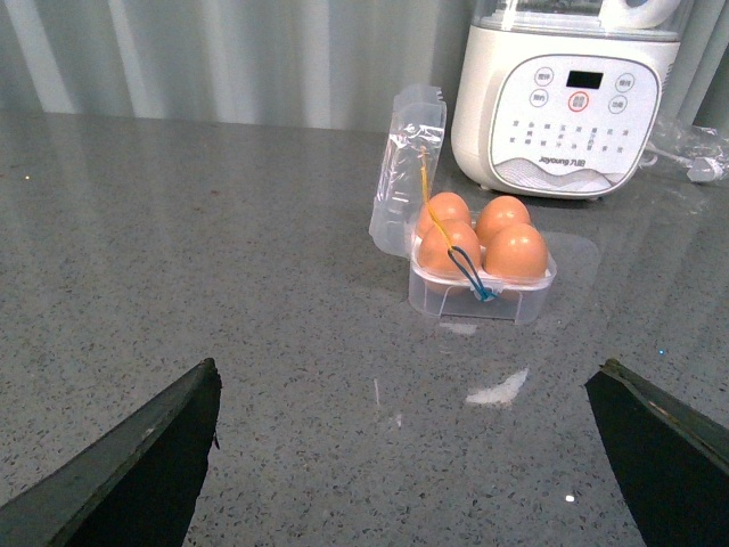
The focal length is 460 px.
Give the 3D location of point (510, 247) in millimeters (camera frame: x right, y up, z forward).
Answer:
(96, 21, 297)

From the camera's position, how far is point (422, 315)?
31.8 centimetres

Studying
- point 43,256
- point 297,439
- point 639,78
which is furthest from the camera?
point 639,78

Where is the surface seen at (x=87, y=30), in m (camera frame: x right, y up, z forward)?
(-0.421, 0.380, 0.685)

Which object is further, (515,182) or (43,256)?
(515,182)

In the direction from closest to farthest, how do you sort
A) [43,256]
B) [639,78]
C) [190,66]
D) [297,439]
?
1. [297,439]
2. [43,256]
3. [639,78]
4. [190,66]

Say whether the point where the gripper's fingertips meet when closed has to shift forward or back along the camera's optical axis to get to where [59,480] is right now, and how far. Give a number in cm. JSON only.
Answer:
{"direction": "back", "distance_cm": 3.7}

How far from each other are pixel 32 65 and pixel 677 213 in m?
0.943

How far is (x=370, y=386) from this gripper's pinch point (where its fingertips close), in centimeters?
16.3

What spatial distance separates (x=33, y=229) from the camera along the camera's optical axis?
40.4 cm

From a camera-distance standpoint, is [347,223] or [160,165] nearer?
[347,223]

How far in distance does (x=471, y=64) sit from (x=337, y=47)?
27.2 cm

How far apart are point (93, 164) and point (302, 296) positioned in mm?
390

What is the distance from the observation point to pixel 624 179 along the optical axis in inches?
18.10

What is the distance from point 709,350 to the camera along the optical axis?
301 mm

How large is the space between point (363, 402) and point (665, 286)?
282 millimetres

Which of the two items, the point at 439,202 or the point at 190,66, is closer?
the point at 439,202

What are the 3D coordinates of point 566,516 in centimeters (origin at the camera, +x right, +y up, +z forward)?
(8.9, -10.4, 19.9)

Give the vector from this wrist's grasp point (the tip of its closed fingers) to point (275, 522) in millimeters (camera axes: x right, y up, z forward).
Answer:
(-46, -81, 89)

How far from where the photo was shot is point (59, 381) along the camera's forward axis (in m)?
0.252

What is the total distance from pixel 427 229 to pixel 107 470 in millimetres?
267

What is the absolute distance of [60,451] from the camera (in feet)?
0.706

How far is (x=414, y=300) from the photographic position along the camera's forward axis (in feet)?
1.062

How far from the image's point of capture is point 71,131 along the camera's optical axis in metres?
0.668

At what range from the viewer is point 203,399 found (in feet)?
0.296

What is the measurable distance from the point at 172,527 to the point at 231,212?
0.397 meters

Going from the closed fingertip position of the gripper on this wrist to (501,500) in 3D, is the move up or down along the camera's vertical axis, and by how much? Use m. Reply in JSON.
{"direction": "down", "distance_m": 0.078}
